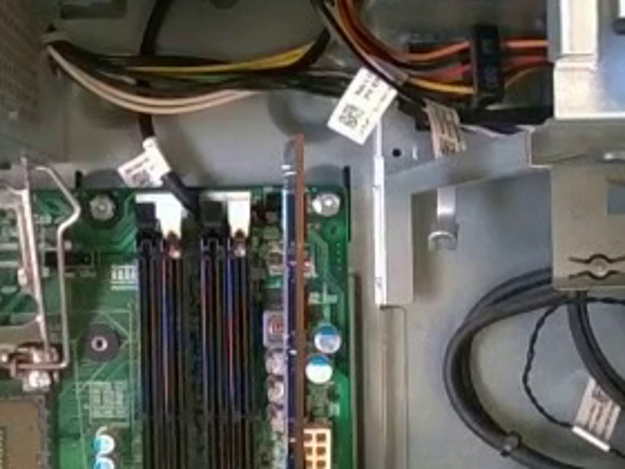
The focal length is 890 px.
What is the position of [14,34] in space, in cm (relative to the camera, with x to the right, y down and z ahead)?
(-7.6, -5.1, 22.0)

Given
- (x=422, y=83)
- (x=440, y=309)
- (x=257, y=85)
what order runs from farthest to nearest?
(x=440, y=309)
(x=257, y=85)
(x=422, y=83)

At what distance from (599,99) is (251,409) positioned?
166 mm

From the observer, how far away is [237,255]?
276mm

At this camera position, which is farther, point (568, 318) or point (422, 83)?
point (568, 318)

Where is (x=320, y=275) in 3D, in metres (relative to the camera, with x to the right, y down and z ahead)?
(0.002, 0.013, 0.285)

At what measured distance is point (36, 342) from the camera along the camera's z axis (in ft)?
0.892

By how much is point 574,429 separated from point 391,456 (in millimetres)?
60

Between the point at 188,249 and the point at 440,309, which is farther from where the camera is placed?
the point at 440,309

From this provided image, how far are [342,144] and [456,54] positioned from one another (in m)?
0.049

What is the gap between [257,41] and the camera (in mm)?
292

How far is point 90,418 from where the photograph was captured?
27.8 centimetres

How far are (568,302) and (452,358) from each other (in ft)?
0.134

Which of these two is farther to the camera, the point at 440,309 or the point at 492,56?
the point at 440,309

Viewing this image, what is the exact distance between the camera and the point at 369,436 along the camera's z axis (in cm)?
29.8

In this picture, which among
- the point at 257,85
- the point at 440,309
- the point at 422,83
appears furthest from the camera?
the point at 440,309

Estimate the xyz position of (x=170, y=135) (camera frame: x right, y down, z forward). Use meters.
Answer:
(-0.047, -0.033, 0.289)

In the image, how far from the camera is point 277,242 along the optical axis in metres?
0.284

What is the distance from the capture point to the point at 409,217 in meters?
0.293

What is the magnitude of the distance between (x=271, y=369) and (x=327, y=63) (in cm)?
10.1

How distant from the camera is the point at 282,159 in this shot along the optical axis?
0.294 metres

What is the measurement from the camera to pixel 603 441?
0.293 metres

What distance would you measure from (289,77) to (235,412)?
0.107 m
